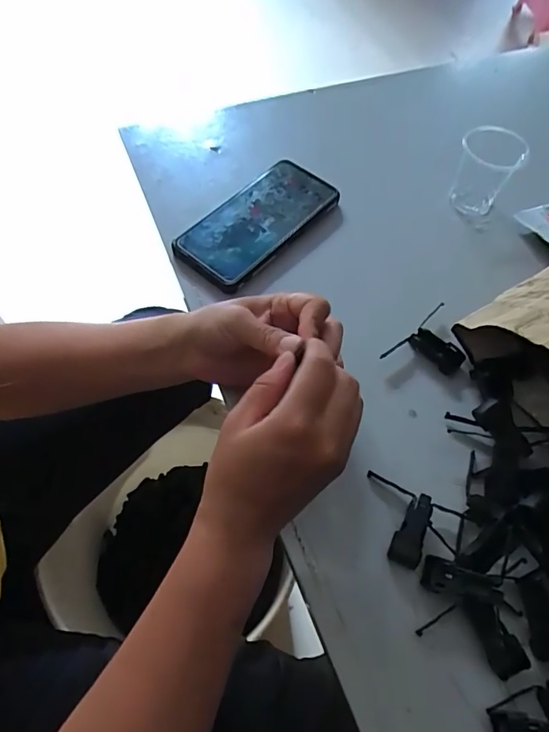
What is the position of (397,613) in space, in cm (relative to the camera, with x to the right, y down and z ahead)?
(8.0, 16.1, 30.5)

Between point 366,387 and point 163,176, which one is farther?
point 163,176

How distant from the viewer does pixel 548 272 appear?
1.260 ft

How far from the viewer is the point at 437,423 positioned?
37.1 cm

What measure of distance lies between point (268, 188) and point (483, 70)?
0.48m

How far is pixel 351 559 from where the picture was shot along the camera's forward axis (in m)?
0.32

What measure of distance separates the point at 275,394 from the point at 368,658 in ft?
0.58

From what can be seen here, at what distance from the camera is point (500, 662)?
0.950 feet

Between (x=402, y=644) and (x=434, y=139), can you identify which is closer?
(x=402, y=644)

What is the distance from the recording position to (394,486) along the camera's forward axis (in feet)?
1.13

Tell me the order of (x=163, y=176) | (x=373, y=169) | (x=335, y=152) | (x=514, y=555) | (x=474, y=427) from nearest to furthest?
(x=514, y=555)
(x=474, y=427)
(x=163, y=176)
(x=335, y=152)
(x=373, y=169)

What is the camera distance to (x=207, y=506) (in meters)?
0.26

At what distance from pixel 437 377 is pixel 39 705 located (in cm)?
37.8

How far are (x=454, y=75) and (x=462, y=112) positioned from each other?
3.89 inches

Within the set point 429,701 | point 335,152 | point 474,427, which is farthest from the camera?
point 335,152

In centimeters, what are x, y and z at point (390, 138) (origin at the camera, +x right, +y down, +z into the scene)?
(19.1, -37.4, 77.0)

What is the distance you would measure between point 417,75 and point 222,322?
0.52 m

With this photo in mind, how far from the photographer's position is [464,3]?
1847 millimetres

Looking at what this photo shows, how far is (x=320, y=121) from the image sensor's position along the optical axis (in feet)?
2.18

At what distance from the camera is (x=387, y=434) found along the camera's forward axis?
14.35 inches

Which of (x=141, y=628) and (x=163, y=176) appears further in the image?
(x=163, y=176)

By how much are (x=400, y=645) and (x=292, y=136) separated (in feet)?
2.25

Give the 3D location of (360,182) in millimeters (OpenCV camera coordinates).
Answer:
(162, -349, 888)
